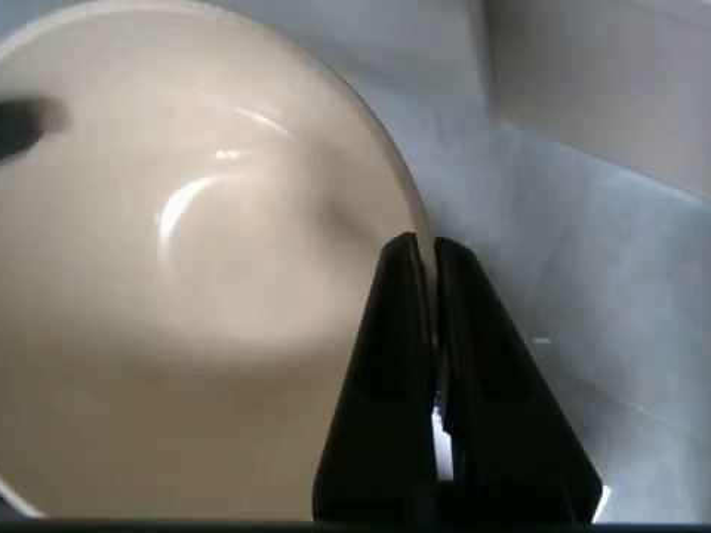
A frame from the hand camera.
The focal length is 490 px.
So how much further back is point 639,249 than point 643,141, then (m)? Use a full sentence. Depth-wise, point 639,249 exceeds point 643,141 by 0.134 metres.
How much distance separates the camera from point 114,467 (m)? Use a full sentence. The distance between the lens and point 114,467 is 0.161 metres.
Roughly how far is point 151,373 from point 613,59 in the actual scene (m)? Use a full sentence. The distance of point 151,373 from point 613,59 is about 0.472 metres.
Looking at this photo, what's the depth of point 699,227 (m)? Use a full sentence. The camera sees point 699,227 at a depth of 0.542 metres.
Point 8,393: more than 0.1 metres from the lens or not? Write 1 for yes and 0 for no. 1
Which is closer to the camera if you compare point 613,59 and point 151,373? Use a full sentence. Of point 613,59 and point 151,373, the one in front from the camera's view is point 151,373.
